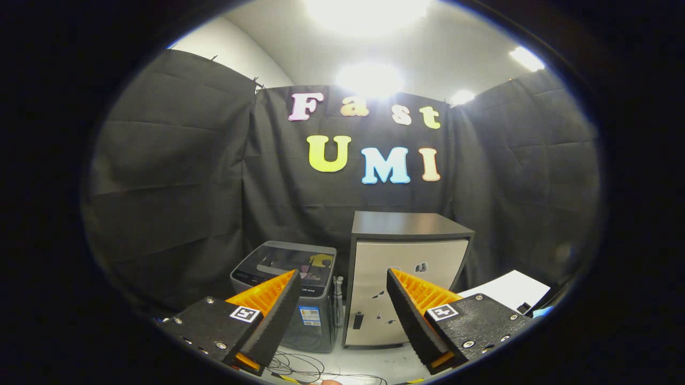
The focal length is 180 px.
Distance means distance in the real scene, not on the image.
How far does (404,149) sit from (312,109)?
808 mm

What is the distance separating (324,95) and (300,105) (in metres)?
0.234

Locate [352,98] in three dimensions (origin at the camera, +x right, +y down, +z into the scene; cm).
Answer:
(5.5, -98.5, 124.3)

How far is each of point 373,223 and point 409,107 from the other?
135.9cm

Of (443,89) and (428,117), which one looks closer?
(428,117)

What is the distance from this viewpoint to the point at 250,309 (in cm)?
6.5

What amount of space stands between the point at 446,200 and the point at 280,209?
125.8 cm

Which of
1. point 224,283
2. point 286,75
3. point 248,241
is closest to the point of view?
point 224,283

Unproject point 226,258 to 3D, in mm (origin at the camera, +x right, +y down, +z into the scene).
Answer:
(-769, 428, 872)

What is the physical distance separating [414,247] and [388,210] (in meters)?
0.878

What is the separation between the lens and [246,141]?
3.427 feet

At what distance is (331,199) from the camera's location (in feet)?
4.064

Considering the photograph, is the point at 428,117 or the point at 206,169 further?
the point at 428,117

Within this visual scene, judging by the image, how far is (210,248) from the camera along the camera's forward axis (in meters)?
0.771

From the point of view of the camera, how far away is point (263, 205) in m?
1.135

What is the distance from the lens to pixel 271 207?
1.162m

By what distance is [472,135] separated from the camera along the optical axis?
1023 mm

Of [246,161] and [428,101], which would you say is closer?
[246,161]

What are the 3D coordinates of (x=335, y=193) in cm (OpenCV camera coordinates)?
(-8.0, -4.9, 124.3)

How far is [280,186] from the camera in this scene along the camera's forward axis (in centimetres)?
117.9

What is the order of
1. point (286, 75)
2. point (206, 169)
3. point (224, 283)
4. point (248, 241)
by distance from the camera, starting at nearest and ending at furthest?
point (206, 169), point (224, 283), point (248, 241), point (286, 75)

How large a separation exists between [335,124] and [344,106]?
0.704 ft

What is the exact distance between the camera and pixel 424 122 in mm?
1257
